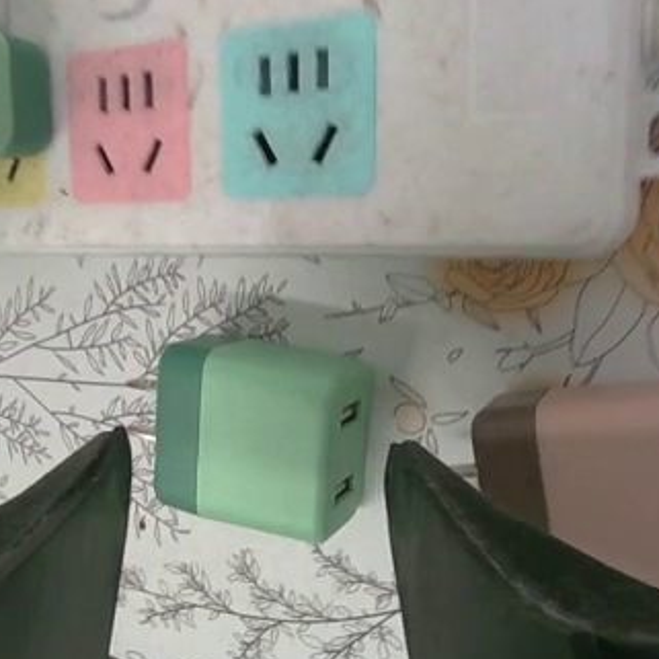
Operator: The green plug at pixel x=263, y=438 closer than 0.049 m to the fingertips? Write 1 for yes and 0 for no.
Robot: 1
